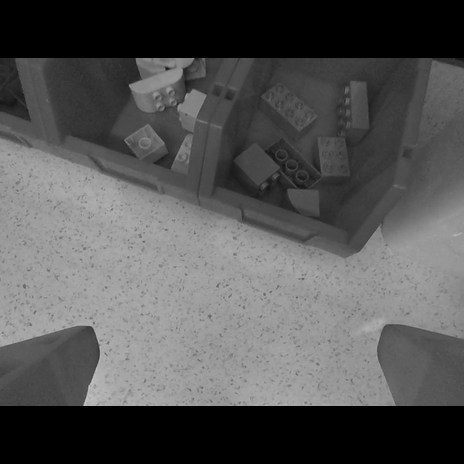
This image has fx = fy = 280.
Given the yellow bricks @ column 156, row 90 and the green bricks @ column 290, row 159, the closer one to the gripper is the green bricks.
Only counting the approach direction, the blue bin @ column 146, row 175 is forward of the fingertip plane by 0.189 m.
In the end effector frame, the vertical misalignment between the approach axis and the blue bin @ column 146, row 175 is 0.006 m up.
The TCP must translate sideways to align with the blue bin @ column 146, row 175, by 0.082 m to the left.
